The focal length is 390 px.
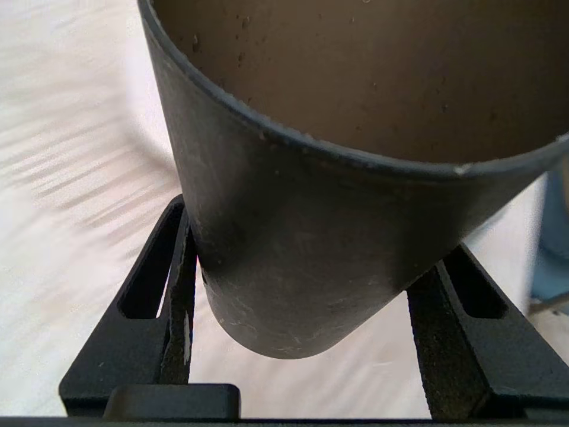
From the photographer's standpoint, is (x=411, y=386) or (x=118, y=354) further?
(x=411, y=386)

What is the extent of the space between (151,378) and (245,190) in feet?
0.177

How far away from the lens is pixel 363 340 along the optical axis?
240mm

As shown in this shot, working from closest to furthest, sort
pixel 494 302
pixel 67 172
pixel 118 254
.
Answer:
pixel 494 302
pixel 118 254
pixel 67 172

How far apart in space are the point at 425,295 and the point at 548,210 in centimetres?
86.2

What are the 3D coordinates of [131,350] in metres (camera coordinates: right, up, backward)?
(-0.040, -0.036, -0.099)

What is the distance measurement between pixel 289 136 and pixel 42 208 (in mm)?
257

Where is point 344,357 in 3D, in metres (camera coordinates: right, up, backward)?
(0.035, -0.085, -0.230)

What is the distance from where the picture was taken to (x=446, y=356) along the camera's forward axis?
116mm

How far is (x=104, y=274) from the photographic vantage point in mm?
232

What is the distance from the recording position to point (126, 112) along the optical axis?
0.347 m

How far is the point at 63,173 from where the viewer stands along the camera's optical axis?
28.2 centimetres

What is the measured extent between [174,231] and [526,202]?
35.2cm

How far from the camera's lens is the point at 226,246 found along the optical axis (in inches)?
4.05

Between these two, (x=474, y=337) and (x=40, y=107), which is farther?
(x=40, y=107)

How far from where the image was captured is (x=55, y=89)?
0.351 meters

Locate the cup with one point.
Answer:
(354,196)

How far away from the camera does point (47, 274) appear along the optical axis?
8.83 inches
